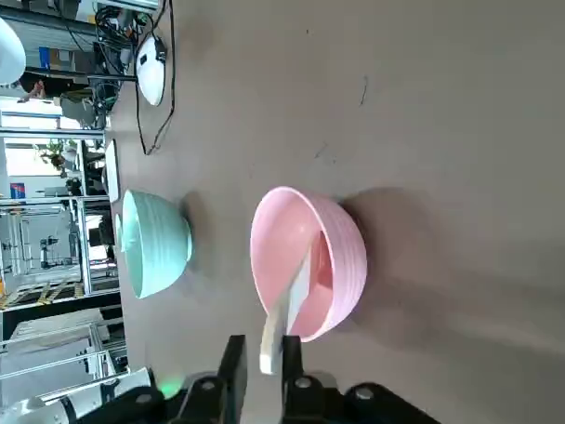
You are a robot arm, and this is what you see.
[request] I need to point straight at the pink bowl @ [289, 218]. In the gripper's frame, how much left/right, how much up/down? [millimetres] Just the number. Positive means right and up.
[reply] [11, 41]
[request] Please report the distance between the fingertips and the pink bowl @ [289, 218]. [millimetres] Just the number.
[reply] 174
